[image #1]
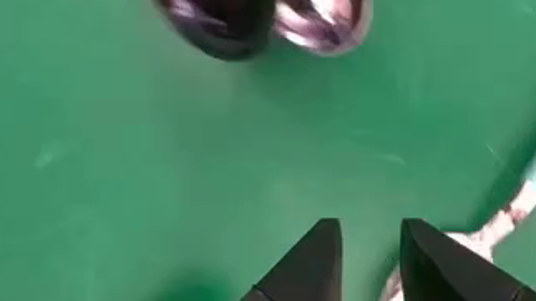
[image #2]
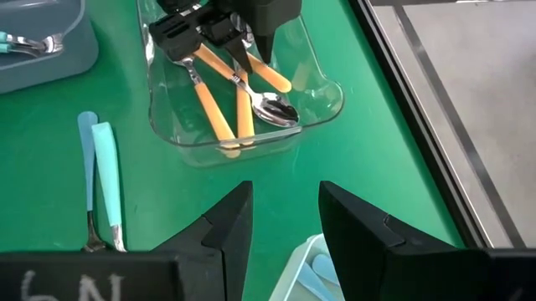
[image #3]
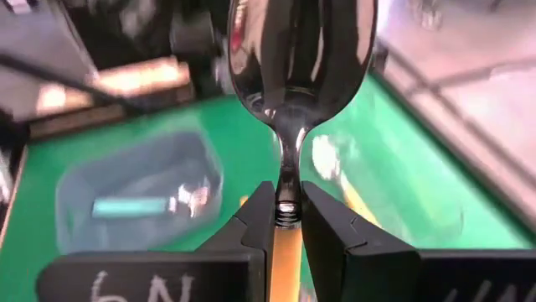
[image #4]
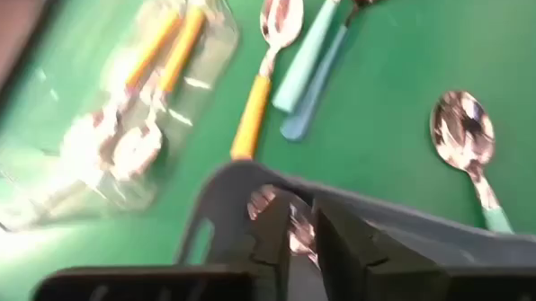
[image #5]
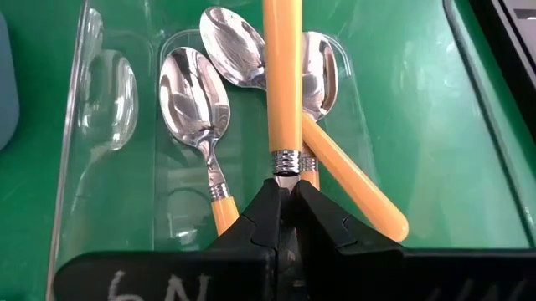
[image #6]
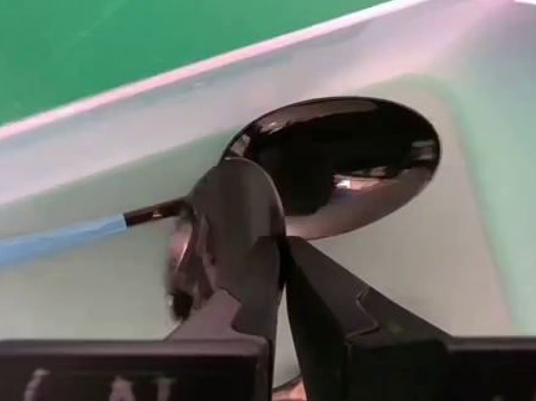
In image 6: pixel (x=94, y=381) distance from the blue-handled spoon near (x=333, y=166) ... 8.8 centimetres
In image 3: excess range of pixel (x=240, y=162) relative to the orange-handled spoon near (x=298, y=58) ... 38.4 centimetres
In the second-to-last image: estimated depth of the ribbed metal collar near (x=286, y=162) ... 10.3 centimetres
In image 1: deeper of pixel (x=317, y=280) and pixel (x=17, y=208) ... pixel (x=17, y=208)
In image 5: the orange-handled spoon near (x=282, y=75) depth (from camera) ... 10.6 centimetres
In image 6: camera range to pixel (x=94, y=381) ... 3.4 centimetres
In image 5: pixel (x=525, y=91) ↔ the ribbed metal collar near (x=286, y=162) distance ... 25.8 centimetres
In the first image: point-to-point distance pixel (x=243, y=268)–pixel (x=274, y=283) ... 13.0 centimetres
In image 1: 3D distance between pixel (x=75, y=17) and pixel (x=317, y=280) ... 15.4 centimetres
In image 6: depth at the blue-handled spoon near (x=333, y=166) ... 11.2 centimetres
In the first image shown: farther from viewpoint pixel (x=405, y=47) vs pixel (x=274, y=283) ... pixel (x=405, y=47)
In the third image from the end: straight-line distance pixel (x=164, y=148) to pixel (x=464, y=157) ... 26.2 centimetres
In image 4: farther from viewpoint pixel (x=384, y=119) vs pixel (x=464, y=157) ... pixel (x=384, y=119)
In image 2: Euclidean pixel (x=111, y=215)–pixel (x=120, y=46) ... 20.9 centimetres
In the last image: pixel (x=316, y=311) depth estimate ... 7.7 centimetres
